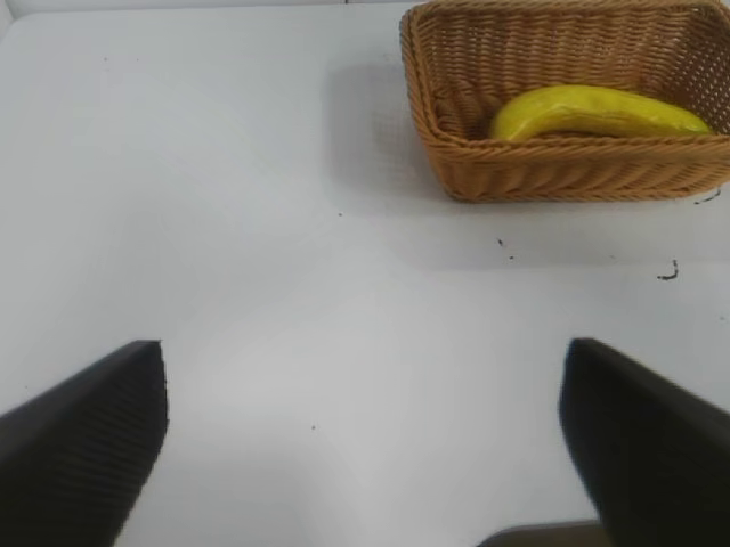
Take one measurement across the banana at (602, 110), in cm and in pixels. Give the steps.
Physical span ≈ 15.2 cm
Endpoints: (497, 115), (682, 108)
Span in the image = √((682 - 497)² + (115 - 108)²) = 185 px
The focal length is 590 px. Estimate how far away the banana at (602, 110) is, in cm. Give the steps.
Depth = focal length · physical span / span in the image = 590 · 15.2 / 185 = 48.5 cm
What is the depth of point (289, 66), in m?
0.600
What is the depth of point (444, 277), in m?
0.437
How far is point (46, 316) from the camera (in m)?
0.407
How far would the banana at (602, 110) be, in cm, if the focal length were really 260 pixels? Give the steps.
Depth = focal length · physical span / span in the image = 260 · 15.2 / 185 = 21.4 cm
